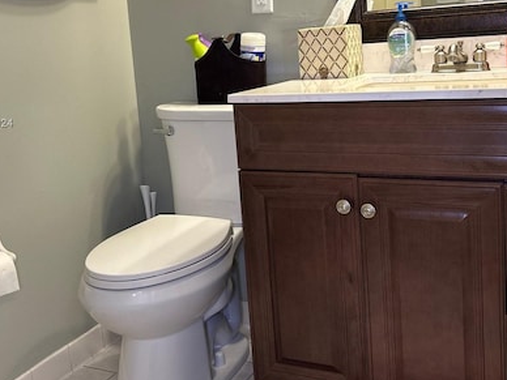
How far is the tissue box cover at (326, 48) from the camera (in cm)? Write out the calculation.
Edges: (297, 54), (363, 54)
Real span ≈ 18.0 cm
Span in the image = 363 − 297 = 66 px
Focal length ≈ 600 px
Distance from the camera = focal length × real span / span in the image = 600 × 18.0 / 66 = 163.6 cm
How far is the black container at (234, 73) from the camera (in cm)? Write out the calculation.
Edges: (194, 68), (266, 68)
Real span ≈ 21.7 cm
Span in the image = 266 − 194 = 72 px
Distance from the camera = focal length × real span / span in the image = 600 × 21.7 / 72 = 180.8 cm
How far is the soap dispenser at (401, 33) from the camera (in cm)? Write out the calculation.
Edges: (399, 2), (402, 73)
Real span ≈ 19.7 cm
Span in the image = √((402 − 399)² + (73 − 2)²) = 71 px
Distance from the camera = focal length × real span / span in the image = 600 × 19.7 / 71 = 166.5 cm
